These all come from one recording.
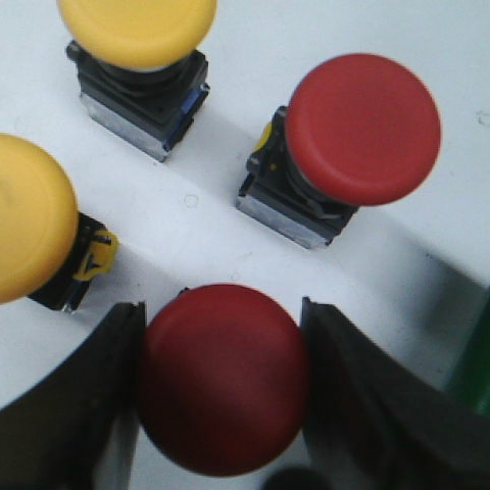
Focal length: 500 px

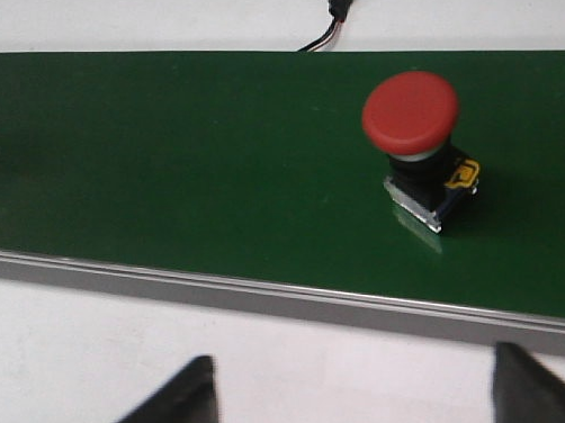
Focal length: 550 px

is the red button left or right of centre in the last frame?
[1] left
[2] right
2
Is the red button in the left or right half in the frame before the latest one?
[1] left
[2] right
2
